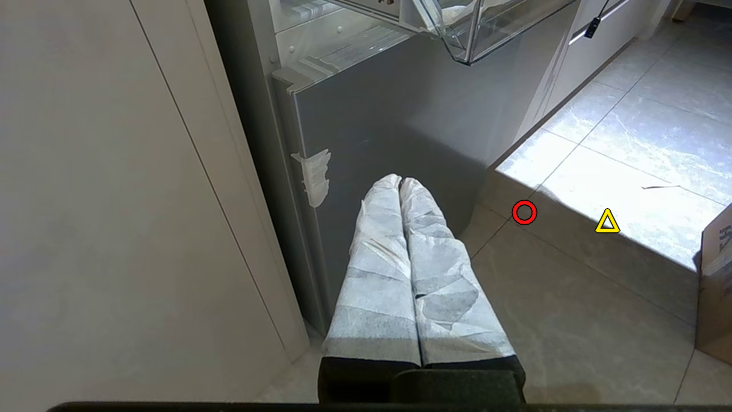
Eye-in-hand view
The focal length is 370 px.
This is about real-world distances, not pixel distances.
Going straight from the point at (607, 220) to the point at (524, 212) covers 0.299 m.
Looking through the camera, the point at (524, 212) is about 1.416 m away.
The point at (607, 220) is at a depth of 1.393 m.
